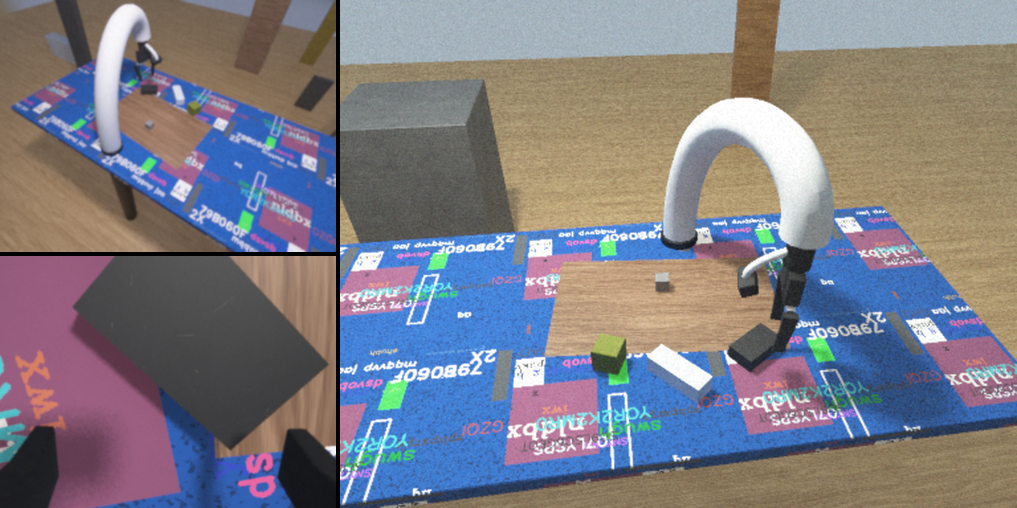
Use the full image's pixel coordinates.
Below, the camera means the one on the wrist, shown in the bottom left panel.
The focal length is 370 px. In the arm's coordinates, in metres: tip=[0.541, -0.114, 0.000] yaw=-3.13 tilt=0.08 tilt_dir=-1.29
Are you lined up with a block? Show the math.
Block: pixel (201, 333)
Where the gripper would land: (162, 393)
Gap right in the picture ≈ 0.013 m
Gap up in the picture ≈ 0.035 m
Picture right, in the arm's axes = (cos(yaw), sin(yaw)) = (cos(-3.13), sin(-3.13)) = (-1.000, -0.012)
Picture up, in the arm's axes = (-sin(yaw), cos(yaw)) = (0.012, -1.000)
Move = gap right × picture right + gap up × picture up = 0.013 × (-1.000, -0.012) + 0.035 × (0.012, -1.000) = (-0.013, -0.035) m
Target = tip + move = (0.541, -0.114) + (-0.013, -0.035) = (0.528, -0.149) m
Length of the move = √((-0.013)² + (-0.035)²) = 0.037 m
Lined up (within 0.02 m)? 0.037 ≥ 0.02, so no
